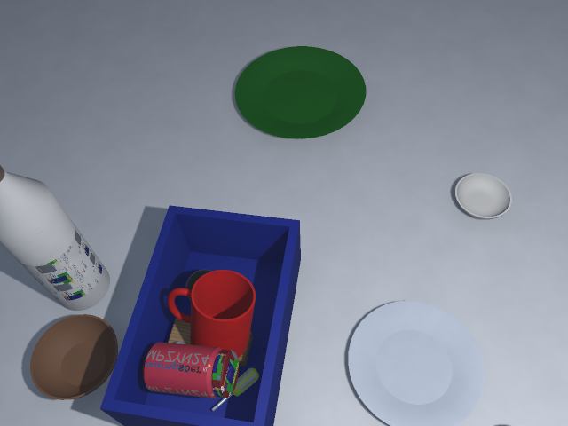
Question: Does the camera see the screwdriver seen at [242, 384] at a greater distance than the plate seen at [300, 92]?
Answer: no

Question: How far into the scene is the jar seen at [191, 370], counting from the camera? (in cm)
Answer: 66.2cm

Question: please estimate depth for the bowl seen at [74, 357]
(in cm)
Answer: 78.8cm

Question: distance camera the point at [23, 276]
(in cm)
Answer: 87.3cm

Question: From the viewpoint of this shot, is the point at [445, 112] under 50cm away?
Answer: no

